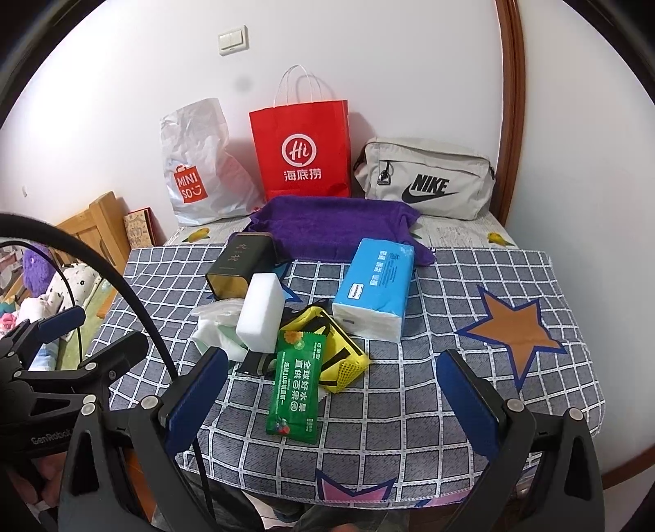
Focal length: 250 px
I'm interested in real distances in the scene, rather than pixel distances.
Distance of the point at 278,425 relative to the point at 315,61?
Around 0.79 metres, point to point.
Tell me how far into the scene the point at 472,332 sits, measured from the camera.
It's about 0.31 metres away.
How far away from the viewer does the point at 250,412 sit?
It's 0.26 metres away.
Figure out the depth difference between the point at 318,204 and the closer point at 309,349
It's 0.34 metres farther away.
